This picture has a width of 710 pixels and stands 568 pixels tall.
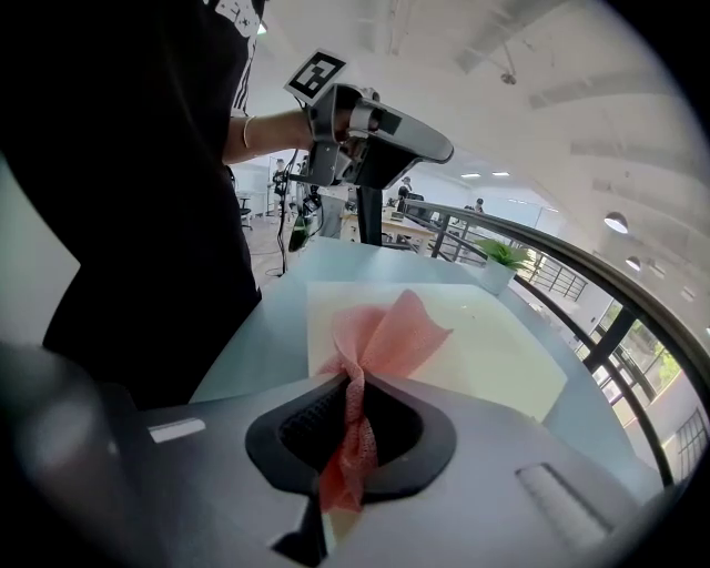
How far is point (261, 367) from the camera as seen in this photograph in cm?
15.5

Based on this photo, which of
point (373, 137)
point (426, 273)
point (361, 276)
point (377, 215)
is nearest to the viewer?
point (373, 137)

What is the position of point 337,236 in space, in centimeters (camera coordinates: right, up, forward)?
(-11.0, 41.1, 130.9)

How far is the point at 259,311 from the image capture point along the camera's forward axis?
0.228 metres

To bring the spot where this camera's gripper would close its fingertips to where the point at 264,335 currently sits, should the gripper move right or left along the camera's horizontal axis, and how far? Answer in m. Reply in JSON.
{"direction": "left", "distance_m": 0.101}

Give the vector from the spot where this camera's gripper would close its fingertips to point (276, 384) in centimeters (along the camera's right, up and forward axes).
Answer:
(-6.6, -4.1, 3.7)

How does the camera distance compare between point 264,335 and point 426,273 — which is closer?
point 264,335

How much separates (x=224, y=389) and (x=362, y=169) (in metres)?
0.282

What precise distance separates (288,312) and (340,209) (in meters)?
1.181

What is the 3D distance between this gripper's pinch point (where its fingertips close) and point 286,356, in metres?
0.097

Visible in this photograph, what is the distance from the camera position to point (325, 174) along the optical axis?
0.161 m

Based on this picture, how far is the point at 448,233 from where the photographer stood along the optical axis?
127.1cm

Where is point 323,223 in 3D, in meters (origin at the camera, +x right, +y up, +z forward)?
(-0.220, 0.507, 1.259)

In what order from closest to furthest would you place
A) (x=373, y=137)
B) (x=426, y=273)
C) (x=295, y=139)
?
(x=373, y=137), (x=295, y=139), (x=426, y=273)

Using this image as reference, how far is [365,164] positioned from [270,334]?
23.9 cm

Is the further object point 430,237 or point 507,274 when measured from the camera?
point 430,237

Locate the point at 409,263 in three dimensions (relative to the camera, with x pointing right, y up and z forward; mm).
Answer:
(187, 79, 519)

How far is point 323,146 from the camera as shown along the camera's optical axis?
0.142 metres

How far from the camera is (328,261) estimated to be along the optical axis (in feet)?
1.404

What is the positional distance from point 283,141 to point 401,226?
1.275 metres

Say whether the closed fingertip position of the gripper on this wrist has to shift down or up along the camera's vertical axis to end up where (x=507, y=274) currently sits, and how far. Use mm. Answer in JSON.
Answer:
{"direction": "up", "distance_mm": 94}

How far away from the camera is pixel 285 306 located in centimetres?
24.8

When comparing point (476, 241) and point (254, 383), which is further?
point (476, 241)

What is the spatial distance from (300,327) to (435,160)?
9.90 inches

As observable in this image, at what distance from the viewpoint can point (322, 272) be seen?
36.7 centimetres

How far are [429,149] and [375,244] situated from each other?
0.507 meters

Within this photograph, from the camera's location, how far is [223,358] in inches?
5.94
